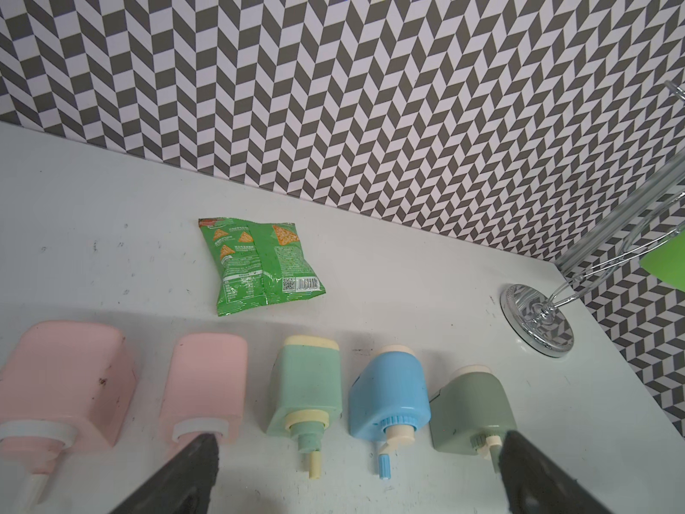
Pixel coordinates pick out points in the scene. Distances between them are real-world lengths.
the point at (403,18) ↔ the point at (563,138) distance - 367 mm
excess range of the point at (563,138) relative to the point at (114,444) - 331 mm
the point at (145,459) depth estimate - 223 mm
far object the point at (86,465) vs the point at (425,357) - the point at (425,357)
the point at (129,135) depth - 448 mm
